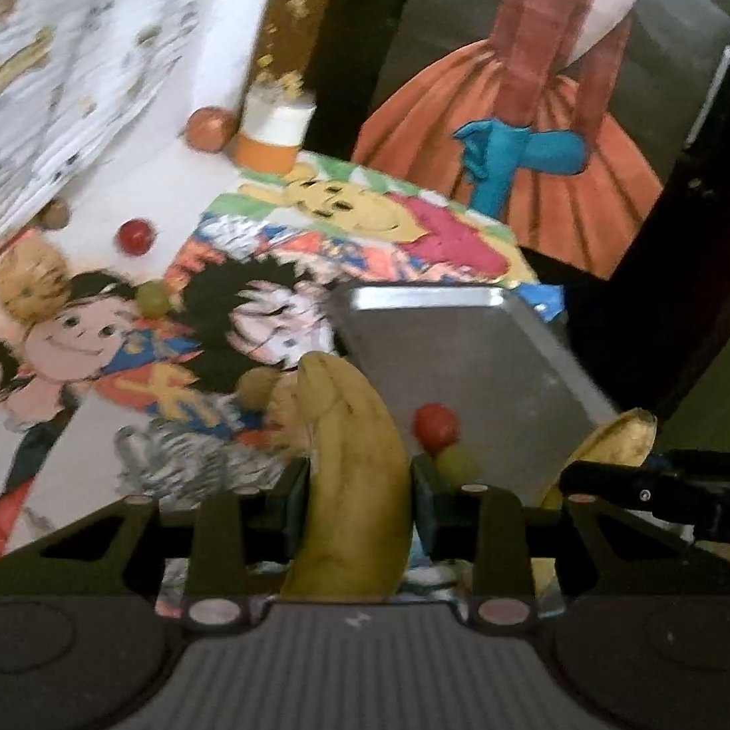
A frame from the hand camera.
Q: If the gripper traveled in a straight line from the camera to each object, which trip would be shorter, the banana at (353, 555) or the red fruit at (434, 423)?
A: the banana
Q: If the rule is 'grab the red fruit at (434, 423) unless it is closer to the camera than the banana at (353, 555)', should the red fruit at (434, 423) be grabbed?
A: yes
